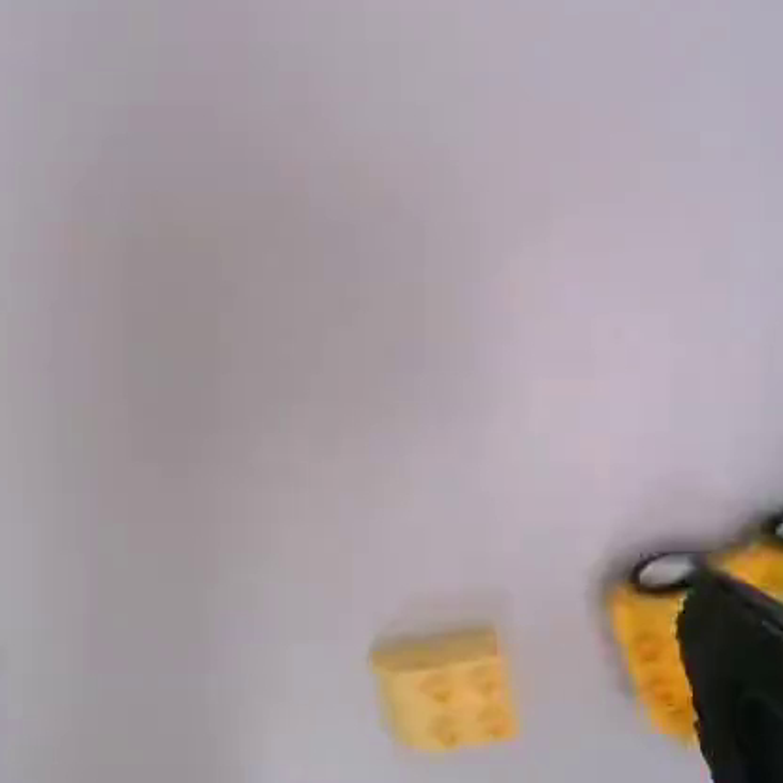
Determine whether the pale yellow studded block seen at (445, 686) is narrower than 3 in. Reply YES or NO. YES
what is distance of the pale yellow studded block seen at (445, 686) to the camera I'd say 26.2 cm.
